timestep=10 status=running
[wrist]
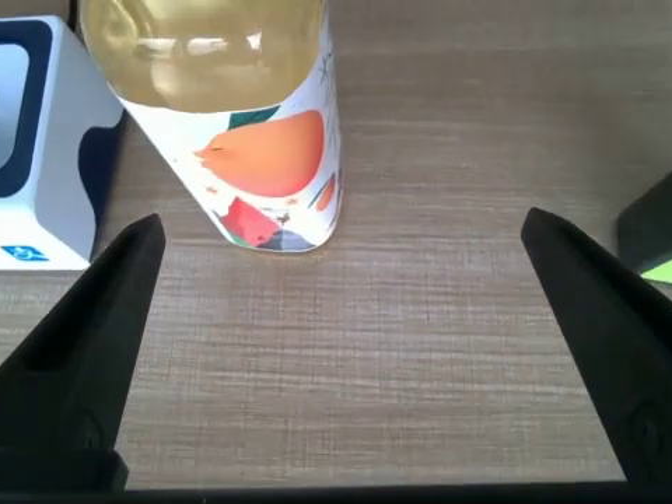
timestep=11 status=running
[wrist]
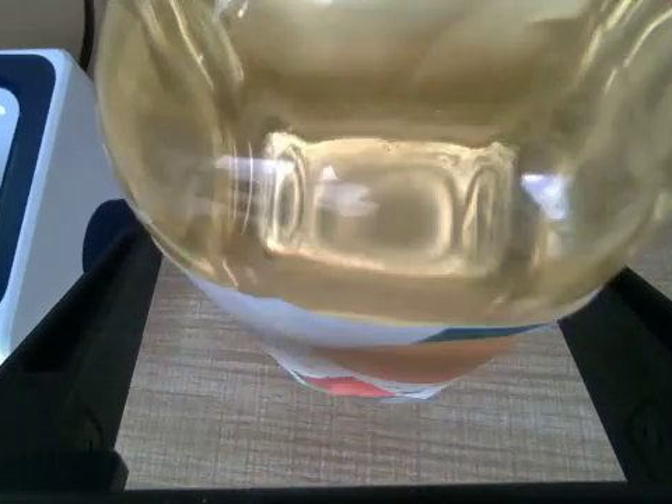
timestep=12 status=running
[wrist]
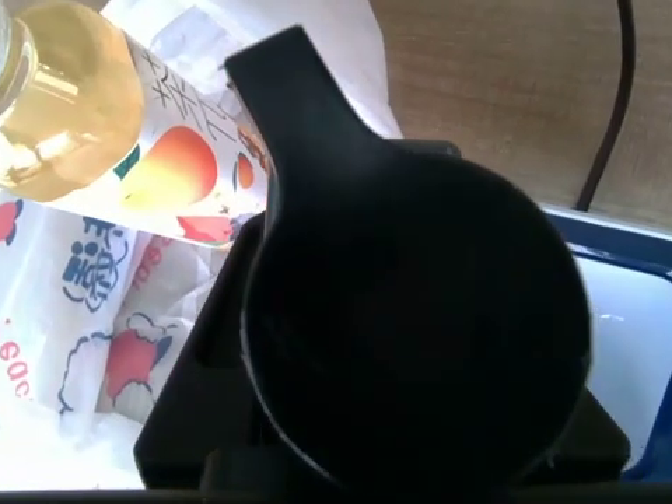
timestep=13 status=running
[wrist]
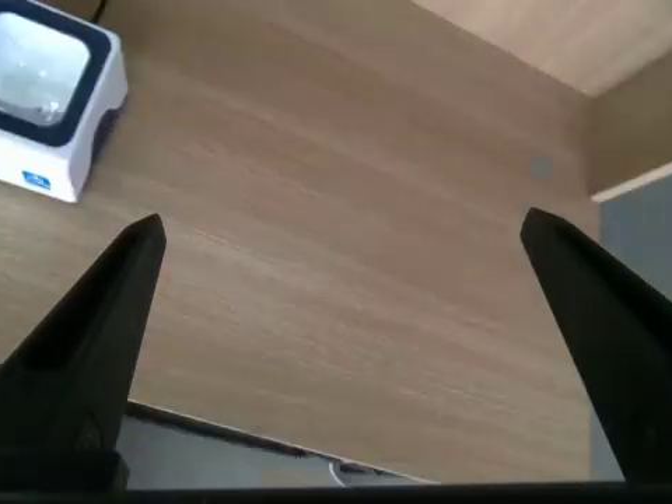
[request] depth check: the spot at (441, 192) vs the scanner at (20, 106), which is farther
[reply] the spot at (441, 192)
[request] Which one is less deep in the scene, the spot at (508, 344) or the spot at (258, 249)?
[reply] the spot at (258, 249)
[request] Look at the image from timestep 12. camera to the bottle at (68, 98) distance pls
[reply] 4.9 inches
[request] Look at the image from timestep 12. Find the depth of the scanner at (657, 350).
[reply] 5.7 inches
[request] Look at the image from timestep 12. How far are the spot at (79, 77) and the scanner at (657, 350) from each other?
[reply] 7.5 inches
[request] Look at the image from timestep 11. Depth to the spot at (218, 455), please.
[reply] 5.8 inches
